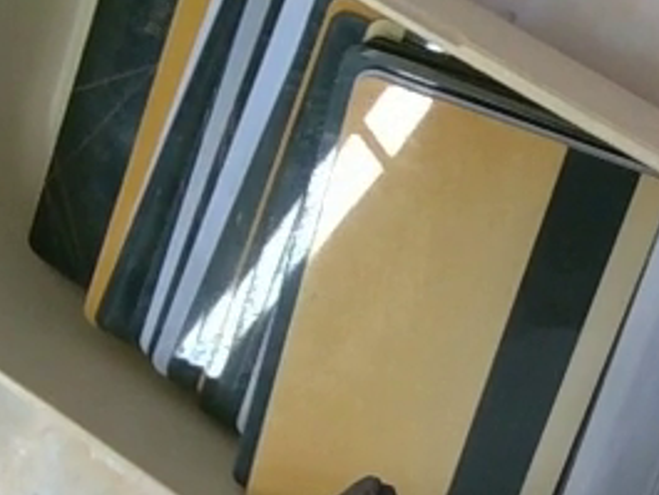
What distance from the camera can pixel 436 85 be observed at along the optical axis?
0.176 metres

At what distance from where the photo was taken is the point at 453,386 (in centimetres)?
19.0

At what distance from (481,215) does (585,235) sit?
0.058 feet

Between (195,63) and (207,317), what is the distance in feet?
0.156

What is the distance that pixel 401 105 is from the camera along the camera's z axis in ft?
0.581

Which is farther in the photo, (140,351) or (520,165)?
(140,351)

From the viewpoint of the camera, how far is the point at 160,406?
0.744 feet

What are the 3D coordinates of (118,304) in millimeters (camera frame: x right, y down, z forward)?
(-40, 12, 232)

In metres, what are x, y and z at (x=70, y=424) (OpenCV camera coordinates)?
(-0.047, 0.034, 0.217)

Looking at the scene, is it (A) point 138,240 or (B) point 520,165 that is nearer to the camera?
(B) point 520,165

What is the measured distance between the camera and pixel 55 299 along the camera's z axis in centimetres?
25.0

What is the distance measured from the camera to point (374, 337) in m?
0.191

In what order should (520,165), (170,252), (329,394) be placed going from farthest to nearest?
(170,252) > (329,394) > (520,165)

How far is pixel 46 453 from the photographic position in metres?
0.289

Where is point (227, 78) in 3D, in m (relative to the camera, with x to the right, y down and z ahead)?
(-0.017, -0.030, 0.209)

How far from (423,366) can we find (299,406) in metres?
0.025

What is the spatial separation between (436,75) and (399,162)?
0.60 inches

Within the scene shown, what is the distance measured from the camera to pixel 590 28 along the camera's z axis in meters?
0.195

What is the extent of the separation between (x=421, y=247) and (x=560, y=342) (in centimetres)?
2.9

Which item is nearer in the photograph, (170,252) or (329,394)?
(329,394)

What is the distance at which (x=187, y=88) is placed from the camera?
0.701ft

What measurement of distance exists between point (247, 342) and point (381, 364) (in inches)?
1.29

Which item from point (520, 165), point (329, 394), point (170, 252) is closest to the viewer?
point (520, 165)
